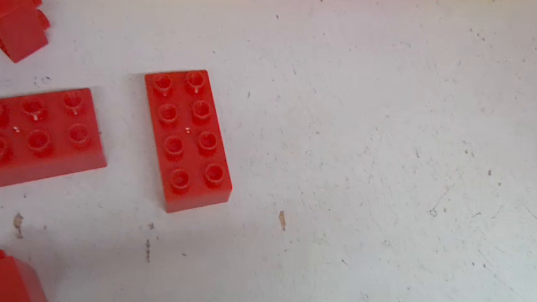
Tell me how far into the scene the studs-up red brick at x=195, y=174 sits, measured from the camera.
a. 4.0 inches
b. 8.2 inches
b. 8.2 inches
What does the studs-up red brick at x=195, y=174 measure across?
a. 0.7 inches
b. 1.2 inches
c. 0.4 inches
b. 1.2 inches
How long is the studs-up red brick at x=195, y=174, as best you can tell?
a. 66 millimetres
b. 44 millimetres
a. 66 millimetres
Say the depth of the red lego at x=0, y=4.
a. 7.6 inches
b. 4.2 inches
a. 7.6 inches
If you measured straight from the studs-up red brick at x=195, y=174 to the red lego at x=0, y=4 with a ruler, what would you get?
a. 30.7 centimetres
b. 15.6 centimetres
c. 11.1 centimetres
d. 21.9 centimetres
c. 11.1 centimetres
